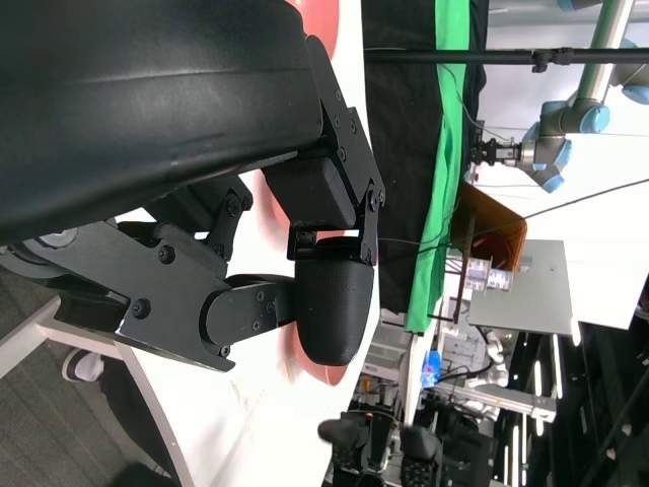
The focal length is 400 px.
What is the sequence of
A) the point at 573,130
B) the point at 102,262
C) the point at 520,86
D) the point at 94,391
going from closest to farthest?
1. the point at 102,262
2. the point at 94,391
3. the point at 573,130
4. the point at 520,86

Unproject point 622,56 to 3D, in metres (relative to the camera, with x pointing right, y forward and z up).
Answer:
(0.504, 0.686, 0.323)

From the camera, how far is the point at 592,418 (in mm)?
3598

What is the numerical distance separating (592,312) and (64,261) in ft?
9.07

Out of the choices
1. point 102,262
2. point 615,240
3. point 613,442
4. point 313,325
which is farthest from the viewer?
point 613,442

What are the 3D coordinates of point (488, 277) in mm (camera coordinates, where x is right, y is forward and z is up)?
(428, 1083, -91)

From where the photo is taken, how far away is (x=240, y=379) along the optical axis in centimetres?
38.4

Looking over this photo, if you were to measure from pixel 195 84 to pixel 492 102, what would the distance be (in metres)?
2.07

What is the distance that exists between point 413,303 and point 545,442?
3811mm

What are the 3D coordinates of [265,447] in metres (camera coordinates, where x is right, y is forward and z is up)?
(-0.074, 0.460, -0.235)

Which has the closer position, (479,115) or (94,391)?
(94,391)

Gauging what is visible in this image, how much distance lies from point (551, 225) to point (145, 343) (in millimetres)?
2323

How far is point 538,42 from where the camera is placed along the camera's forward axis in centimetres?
159.9

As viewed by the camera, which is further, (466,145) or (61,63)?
(466,145)

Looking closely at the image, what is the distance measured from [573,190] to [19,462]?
7.505 ft

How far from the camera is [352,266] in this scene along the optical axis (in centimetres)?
13.3

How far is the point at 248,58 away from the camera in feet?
0.25

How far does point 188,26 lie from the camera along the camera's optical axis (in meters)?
0.07

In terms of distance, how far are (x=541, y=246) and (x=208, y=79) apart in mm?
1839

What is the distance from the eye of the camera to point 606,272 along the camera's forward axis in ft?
6.99

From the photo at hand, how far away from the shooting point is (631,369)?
3.38m

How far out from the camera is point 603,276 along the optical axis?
2150 millimetres

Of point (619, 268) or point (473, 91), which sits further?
point (619, 268)
